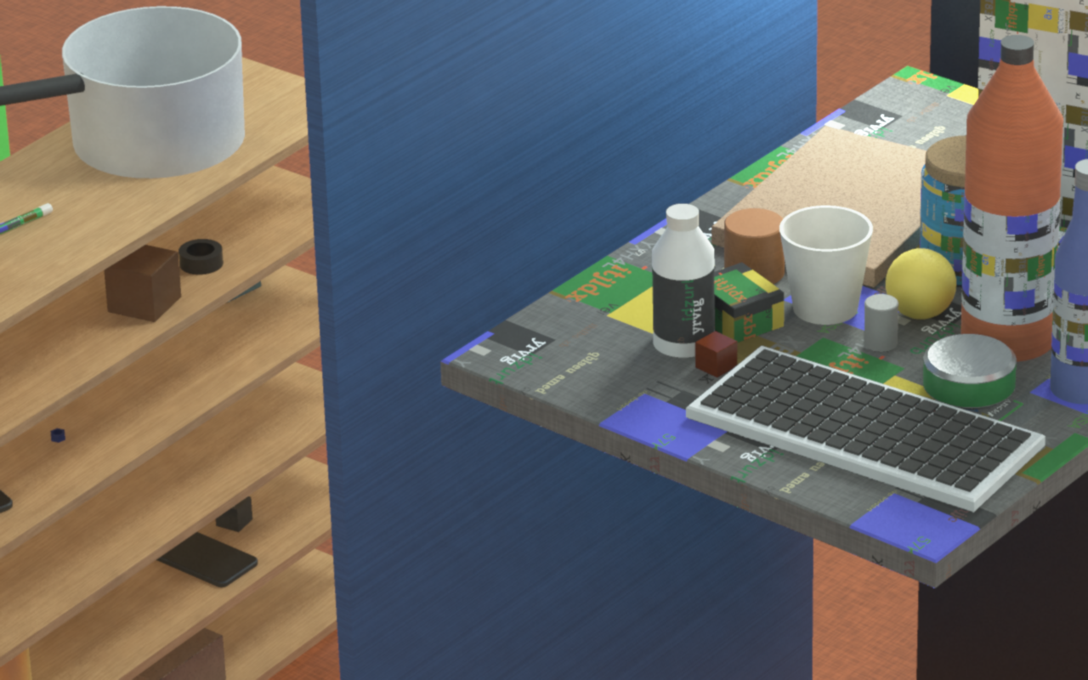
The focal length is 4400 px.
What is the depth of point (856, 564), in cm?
540.3
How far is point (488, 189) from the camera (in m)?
4.324
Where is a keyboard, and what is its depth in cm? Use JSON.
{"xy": [867, 427], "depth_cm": 397.7}
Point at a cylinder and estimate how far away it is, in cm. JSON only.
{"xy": [881, 322], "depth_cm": 410.6}
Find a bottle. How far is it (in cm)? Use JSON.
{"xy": [682, 284], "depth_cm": 408.4}
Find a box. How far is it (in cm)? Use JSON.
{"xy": [746, 303], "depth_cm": 413.0}
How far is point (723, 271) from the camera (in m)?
4.184
